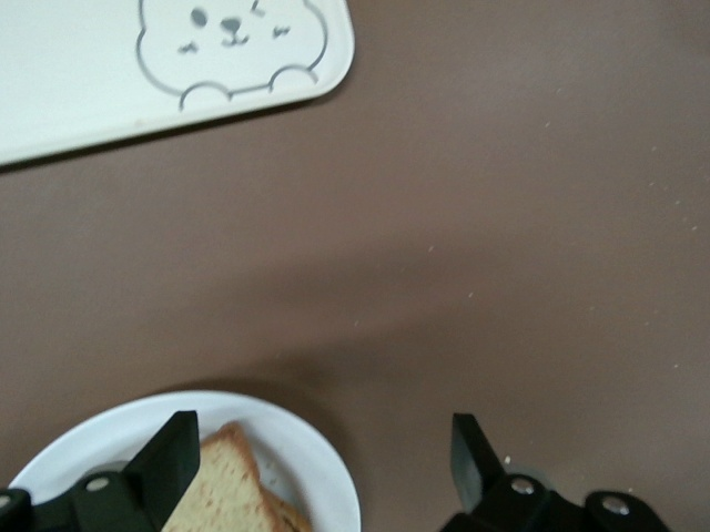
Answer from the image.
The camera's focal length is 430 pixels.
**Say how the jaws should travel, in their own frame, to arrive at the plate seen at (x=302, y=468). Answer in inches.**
1.0 inches to the left, 3.5 inches down and 4.5 inches forward

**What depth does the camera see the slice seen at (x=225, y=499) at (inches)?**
10.2 inches

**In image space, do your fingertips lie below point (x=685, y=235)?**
yes

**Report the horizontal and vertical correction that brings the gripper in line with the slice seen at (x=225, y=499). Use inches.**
2.7 inches to the left and 3.6 inches down

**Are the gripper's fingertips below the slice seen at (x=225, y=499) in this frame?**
no

